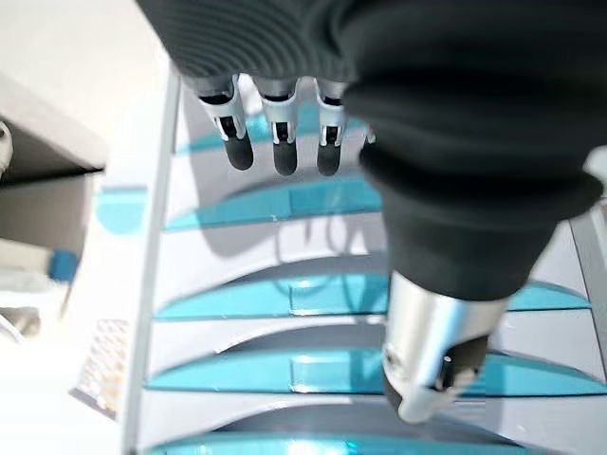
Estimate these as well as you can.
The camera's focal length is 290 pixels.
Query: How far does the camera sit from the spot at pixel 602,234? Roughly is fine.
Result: 0.26 meters
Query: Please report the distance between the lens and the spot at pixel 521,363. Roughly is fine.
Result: 0.24 meters
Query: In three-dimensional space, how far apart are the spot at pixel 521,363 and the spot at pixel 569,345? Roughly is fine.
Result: 0.04 meters
